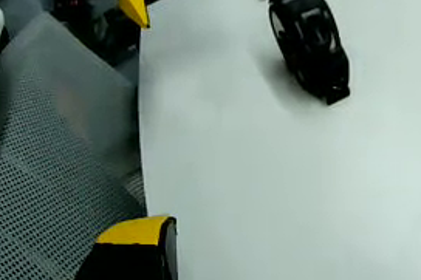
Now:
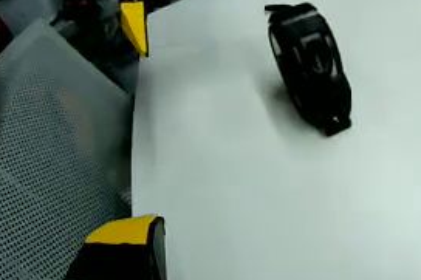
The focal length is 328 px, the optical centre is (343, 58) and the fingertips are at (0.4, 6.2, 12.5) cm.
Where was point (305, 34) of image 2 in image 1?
[305, 10]
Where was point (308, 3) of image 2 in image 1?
out of view
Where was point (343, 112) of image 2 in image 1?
[342, 81]
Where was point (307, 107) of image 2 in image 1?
[309, 78]
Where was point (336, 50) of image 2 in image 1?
[334, 23]
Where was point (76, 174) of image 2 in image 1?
[85, 159]
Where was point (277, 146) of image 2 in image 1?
[280, 118]
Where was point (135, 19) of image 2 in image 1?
out of view
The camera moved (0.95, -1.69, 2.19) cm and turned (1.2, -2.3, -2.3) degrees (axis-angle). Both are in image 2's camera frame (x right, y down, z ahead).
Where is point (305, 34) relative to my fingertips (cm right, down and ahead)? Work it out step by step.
Same point in image 1: (305, 10)
Lens distortion: small
Corrected for the turn = (305, 10) rotated by (-1.2, 2.3, 2.3) degrees = (320, 16)
Parallax in y = 16 - 34 = -18 px
Pixels from centre = 16 - 58 = -42 px
Depth = (focal length * move down - pixels from centre * move ahead) / parallax = (328 * (-1.69) - (-42) * 2.19) / (-18) = (-554.32 - (-91.98)) / (-18) = -462.34 / (-18) = 25.7 cm
Right of the camera = (x - centre x) * depth / focal length = (305 - 343) * 25.7 / 328 = -3.0 cm
Down from the camera = (y - centre y) * depth / focal length = (34 - 58) * 25.7 / 328 = -1.9 cm
From the fingertips = (right, down, depth) - fingertips = (-3.0, -1.9, 25.7) - (0.4, 6.2, 12.5) = (-3.4, -8.1, 13.2) cm
Would closing now pinch that exact spot? no
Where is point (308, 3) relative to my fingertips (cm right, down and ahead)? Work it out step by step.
Same point in image 1: out of view, so can't triangulate
Estimated depth ≈ 27.7 cm
Right of the camera = (x - centre x) * depth / focal length = (308 - 343) * 27.7 / 328 = -3.0 cm
Down from the camera = (y - centre y) * depth / focal length = (3 - 58) * 27.7 / 328 = -4.6 cm
From the fingertips = (right, down, depth) - fingertips = (-3.0, -4.6, 27.7) - (0.4, 6.2, 12.5) = (-3.4, -10.8, 15.2) cm
Would closing now pinch that exact spot? no
